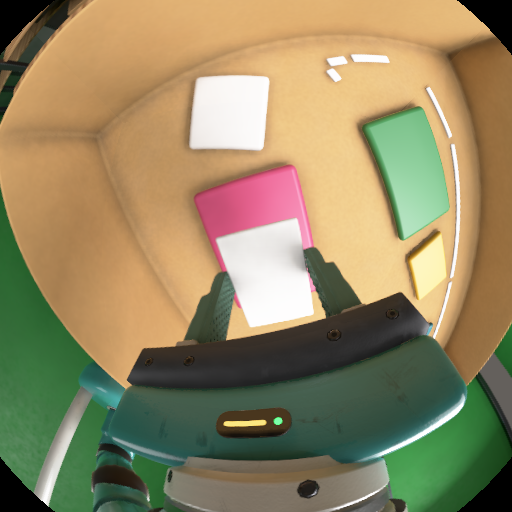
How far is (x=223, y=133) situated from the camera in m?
0.192

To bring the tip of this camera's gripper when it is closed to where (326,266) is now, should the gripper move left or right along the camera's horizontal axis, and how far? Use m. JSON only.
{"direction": "right", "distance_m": 0.032}

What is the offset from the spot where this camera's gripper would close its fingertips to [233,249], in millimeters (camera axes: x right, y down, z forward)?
(-25, -16, -12)

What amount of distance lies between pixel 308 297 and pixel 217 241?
3.40 inches

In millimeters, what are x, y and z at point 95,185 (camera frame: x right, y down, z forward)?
(-214, -94, 188)

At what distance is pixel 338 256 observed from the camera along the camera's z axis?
26.6 centimetres

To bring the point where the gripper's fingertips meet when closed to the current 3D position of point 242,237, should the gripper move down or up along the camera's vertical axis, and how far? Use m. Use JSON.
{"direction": "up", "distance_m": 0.025}

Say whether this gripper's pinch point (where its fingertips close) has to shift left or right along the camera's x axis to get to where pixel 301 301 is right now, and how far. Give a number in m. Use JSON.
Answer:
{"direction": "right", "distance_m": 0.029}

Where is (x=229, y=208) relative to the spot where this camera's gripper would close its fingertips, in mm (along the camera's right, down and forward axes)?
(-40, -68, 73)

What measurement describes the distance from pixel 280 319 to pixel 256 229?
0.278 feet

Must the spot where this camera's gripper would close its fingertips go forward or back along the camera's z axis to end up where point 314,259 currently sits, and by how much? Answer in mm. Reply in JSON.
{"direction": "back", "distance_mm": 28}

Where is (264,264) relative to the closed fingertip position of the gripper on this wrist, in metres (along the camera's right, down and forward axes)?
(-0.003, -0.005, -0.007)

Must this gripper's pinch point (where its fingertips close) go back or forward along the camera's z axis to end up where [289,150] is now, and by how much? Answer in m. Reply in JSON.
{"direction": "forward", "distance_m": 0.058}

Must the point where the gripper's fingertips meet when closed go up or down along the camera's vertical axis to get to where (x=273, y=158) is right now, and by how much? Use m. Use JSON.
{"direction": "up", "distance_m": 0.129}

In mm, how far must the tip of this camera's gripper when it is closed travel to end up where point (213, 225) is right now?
114

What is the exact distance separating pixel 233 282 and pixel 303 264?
0.056 meters

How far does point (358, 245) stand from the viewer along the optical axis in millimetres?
258

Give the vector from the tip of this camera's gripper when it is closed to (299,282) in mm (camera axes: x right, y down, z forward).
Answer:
(25, 9, -1)

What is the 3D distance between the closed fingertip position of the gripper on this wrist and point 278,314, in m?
0.043

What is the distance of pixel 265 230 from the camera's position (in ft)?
0.440
